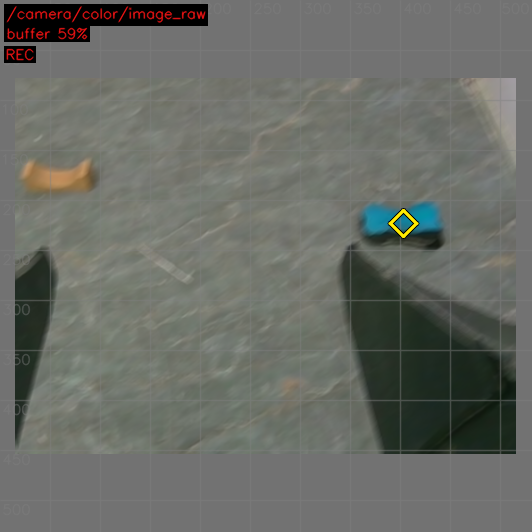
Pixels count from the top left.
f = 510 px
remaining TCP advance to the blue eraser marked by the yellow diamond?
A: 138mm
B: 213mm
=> B
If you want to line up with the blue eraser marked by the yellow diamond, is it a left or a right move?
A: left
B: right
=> B
